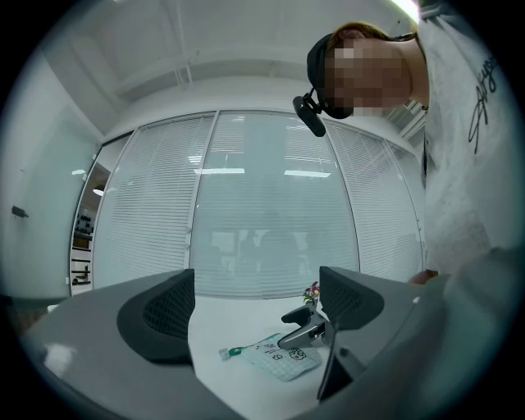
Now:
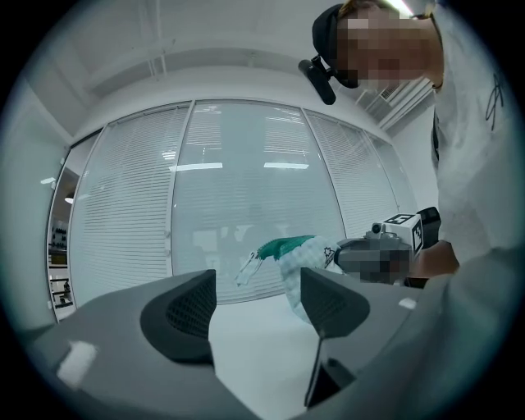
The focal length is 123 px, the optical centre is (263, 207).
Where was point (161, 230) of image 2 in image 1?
[183, 226]
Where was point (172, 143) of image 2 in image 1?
[198, 148]
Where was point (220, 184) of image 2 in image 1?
[240, 189]
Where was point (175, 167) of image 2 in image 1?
[200, 170]
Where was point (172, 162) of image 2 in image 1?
[198, 165]
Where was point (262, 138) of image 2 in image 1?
[282, 147]
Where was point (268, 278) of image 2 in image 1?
[281, 280]
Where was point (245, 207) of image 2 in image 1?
[262, 212]
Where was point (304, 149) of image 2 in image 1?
[323, 158]
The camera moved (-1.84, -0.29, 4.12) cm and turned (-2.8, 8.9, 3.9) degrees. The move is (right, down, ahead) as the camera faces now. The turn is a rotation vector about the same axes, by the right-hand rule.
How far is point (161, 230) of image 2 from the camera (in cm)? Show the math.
In image 1: (183, 226)
Lens distortion: too large to triangulate
Estimated depth ≈ 54.9 cm
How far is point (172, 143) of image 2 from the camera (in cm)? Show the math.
In image 1: (198, 148)
Lens distortion: too large to triangulate
Estimated depth ≈ 71.1 cm
